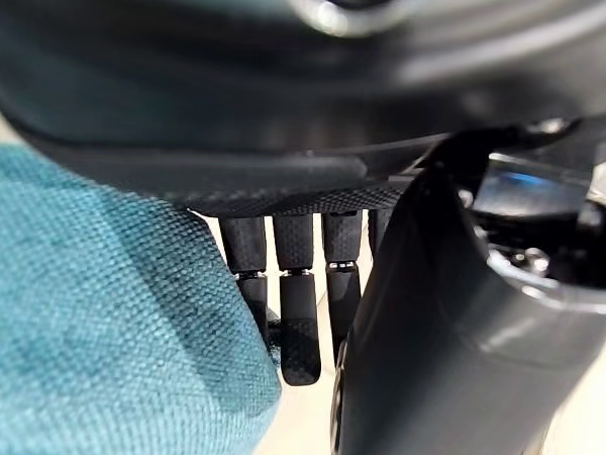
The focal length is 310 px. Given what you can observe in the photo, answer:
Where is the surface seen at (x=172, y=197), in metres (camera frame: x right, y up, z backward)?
(-0.030, 0.007, -0.073)

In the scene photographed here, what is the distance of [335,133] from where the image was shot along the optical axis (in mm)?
54

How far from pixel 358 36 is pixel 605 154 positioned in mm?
49

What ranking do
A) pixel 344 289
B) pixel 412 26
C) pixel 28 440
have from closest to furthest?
1. pixel 412 26
2. pixel 28 440
3. pixel 344 289

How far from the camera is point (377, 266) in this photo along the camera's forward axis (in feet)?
0.234

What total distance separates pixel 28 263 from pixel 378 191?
8.5 cm

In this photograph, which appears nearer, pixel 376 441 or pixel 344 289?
pixel 376 441

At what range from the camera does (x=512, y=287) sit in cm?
4.5

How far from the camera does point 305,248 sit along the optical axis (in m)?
0.133

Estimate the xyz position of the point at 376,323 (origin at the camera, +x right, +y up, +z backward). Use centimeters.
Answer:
(1.7, -2.2, -6.9)

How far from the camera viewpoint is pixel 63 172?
7.9 centimetres

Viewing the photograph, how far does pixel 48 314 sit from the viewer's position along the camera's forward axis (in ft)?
0.223

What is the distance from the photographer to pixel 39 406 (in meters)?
0.063

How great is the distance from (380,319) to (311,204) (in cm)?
3.8

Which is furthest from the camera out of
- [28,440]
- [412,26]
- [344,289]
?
[344,289]

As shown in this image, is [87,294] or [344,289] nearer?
[87,294]

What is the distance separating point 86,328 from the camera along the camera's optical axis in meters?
0.070

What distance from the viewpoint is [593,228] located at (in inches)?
2.04

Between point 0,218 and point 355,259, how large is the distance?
4.47 inches

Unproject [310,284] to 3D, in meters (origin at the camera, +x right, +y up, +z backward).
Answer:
(0.003, -0.026, -0.136)
